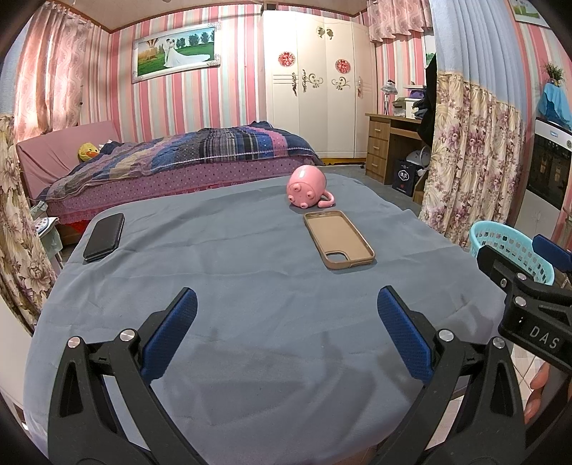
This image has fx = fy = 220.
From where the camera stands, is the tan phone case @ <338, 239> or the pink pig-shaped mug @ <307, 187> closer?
The tan phone case.
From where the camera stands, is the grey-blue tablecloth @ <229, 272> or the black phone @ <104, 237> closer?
The grey-blue tablecloth.
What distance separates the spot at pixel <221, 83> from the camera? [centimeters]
253.3 centimeters.
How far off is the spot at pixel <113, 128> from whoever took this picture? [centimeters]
227.1 centimeters.
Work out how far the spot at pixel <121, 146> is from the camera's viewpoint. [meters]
2.106 meters.
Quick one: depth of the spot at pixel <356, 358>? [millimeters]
169 millimeters.
